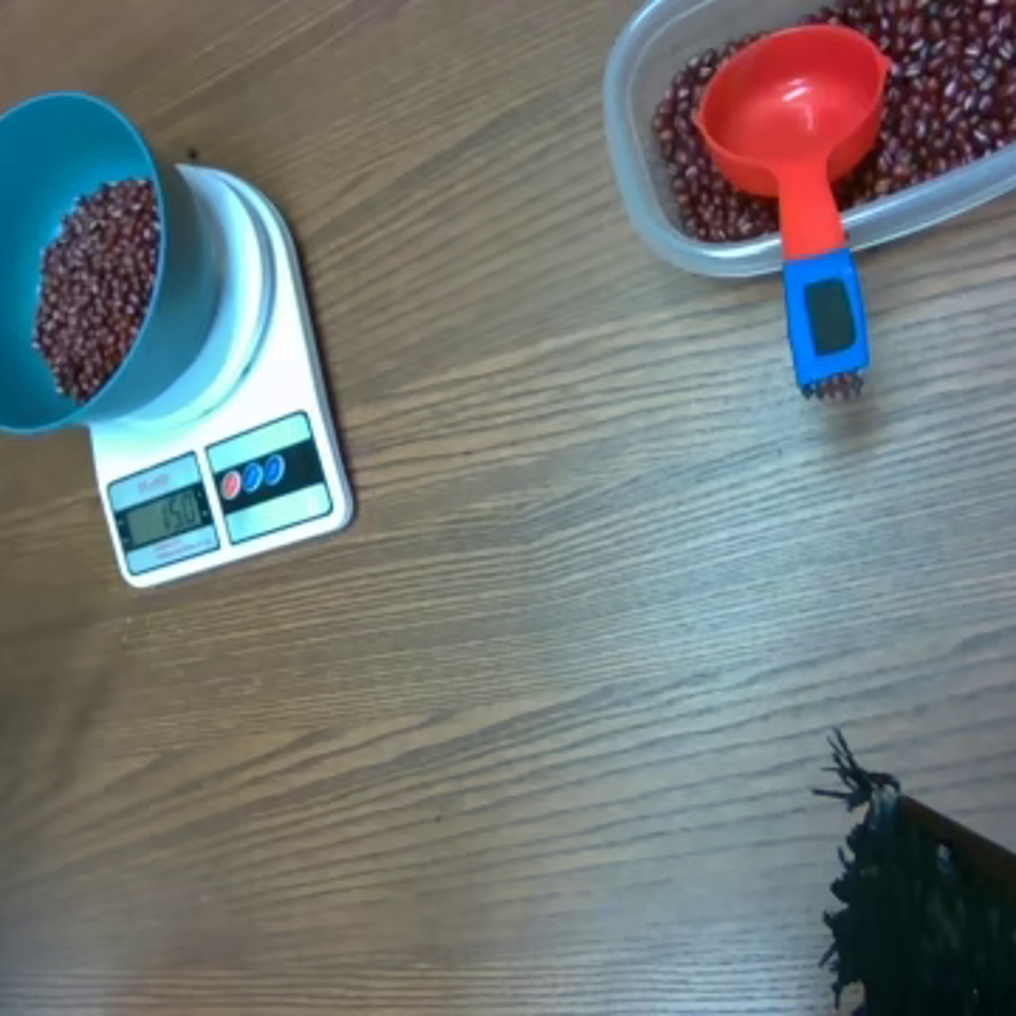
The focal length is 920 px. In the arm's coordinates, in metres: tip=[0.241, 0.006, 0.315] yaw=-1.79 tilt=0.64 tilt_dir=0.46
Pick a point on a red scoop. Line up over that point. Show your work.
Red scoop: at (788, 114)
Where the gripper would land: (743, 626)
Offset right in the picture ≈ 0.024 m
Offset up in the picture ≈ 0.202 m
Picture right, in the arm's axes = (cos(yaw), sin(yaw)) = (cos(-1.79), sin(-1.79)) = (-0.217, -0.976)
Picture up, in the arm's axes = (-sin(yaw), cos(yaw)) = (0.976, -0.217)
Move = offset right × picture right + offset up × picture up = 0.024 × (-0.217, -0.976) + 0.202 × (0.976, -0.217) = (0.192, -0.067) m
Goal = tip + move = (0.241, 0.006) + (0.192, -0.067) = (0.433, -0.061) m
Length of the move = √(0.192² + (-0.067)²) = 0.203 m
Lined up to begin with (within 0.02 m)? 0.203 ≥ 0.02, so no
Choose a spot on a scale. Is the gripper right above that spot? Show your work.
Scale: at (224, 484)
Where the gripper would land: (743, 626)
Offset right in the picture ≈ -0.261 m
Offset up in the picture ≈ 0.067 m
Picture right, in the arm's axes = (cos(yaw), sin(yaw)) = (cos(-1.79), sin(-1.79)) = (-0.217, -0.976)
Picture up, in the arm's axes = (-sin(yaw), cos(yaw)) = (0.976, -0.217)
Move = offset right × picture right + offset up × picture up = -0.261 × (-0.217, -0.976) + 0.067 × (0.976, -0.217) = (0.122, 0.240) m
Goal = tip + move = (0.241, 0.006) + (0.122, 0.240) = (0.363, 0.246) m
Length of the move = √(0.122² + 0.240²) = 0.269 m
Lined up (within 0.02 m)? 0.269 ≥ 0.02, so no
